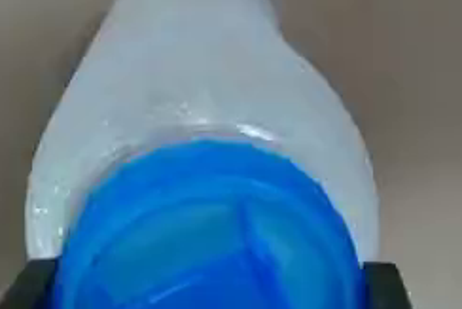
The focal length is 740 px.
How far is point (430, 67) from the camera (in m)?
0.40
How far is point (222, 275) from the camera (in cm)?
13.5
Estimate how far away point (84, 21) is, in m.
0.40
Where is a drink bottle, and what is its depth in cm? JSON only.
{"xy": [192, 84], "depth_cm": 17.3}
